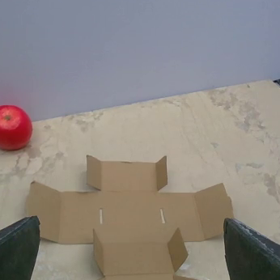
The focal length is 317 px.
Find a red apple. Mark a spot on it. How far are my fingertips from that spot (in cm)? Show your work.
Where the fingertips would meet: at (130, 224), depth: about 14.8 cm
Red apple: at (9, 127), depth: about 53.5 cm
Forward = object depth - fingertip depth = 53.5 - 14.8 = 38.7 cm
Right of the fingertips: about -22.7 cm
Down from the fingertips: about -10.1 cm
Distance = sqrt(forward^2 + right^2 + down^2) = sqrt(38.7^2 + (-22.7)^2 + (-10.1)^2) = 46.0 cm
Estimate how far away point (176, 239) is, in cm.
49.2
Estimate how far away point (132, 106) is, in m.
0.724
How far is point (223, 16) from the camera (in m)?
0.665
